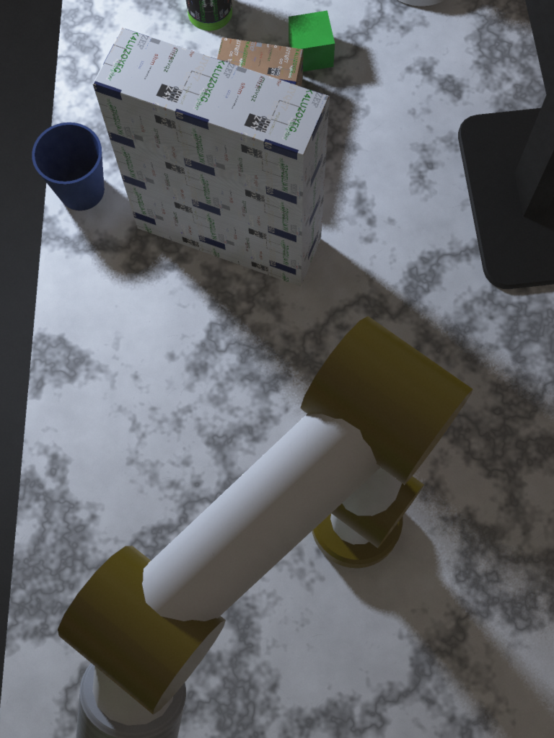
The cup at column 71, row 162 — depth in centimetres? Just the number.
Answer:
121.5
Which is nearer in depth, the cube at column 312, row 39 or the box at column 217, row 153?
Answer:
box
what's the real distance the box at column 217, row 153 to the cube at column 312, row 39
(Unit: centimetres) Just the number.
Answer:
33.8
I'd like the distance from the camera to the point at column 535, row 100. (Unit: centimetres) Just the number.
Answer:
125.7
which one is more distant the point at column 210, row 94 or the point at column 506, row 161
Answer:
point at column 506, row 161
